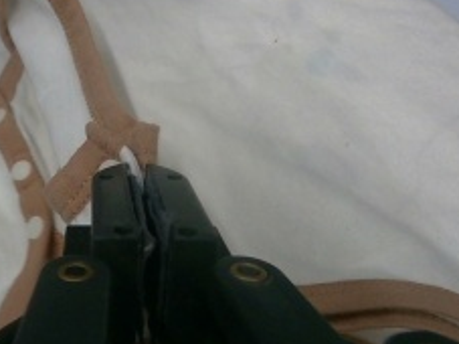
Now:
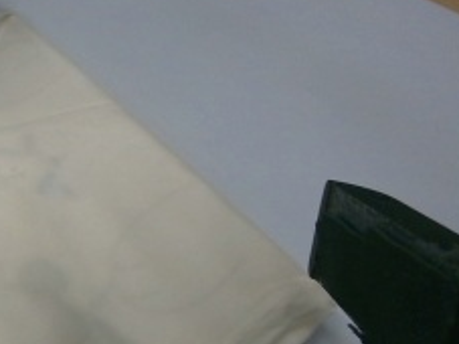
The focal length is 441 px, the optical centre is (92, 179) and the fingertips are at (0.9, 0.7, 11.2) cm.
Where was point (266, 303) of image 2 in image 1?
out of view
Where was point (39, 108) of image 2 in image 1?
out of view
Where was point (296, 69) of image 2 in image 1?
out of view
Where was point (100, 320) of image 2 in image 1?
[412, 226]
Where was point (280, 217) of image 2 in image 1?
out of view
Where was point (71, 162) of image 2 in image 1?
[352, 39]
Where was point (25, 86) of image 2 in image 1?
out of view
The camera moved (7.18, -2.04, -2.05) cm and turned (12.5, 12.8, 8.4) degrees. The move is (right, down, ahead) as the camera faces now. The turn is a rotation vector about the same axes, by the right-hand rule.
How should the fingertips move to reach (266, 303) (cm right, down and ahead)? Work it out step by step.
Match in image 1: out of view, so can't triangulate
Depth by eye: about 18.6 cm
Right of the camera = (x - centre x) * depth / focal length = (266 - 92) * 18.6 / 441 = 7.3 cm
Down from the camera = (y - centre y) * depth / focal length = (303 - 179) * 18.6 / 441 = 5.2 cm
Offset = (right, down, depth) - fingertips = (7.3, 5.2, 18.6) - (0.9, 0.7, 11.2) = (6.4, 4.5, 7.4) cm
Would the fingertips close on that exact spot? no
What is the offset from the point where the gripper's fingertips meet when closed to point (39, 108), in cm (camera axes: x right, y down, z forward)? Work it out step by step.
Match in image 1: out of view, so can't triangulate
Depth by eye: about 26.9 cm
Right of the camera = (x - centre x) * depth / focal length = (39 - 92) * 26.9 / 441 = -3.2 cm
Down from the camera = (y - centre y) * depth / focal length = (108 - 179) * 26.9 / 441 = -4.3 cm
Offset = (right, down, depth) - fingertips = (-3.2, -4.3, 26.9) - (0.9, 0.7, 11.2) = (-4.1, -5.0, 15.7) cm
Would the fingertips close on that exact spot? no
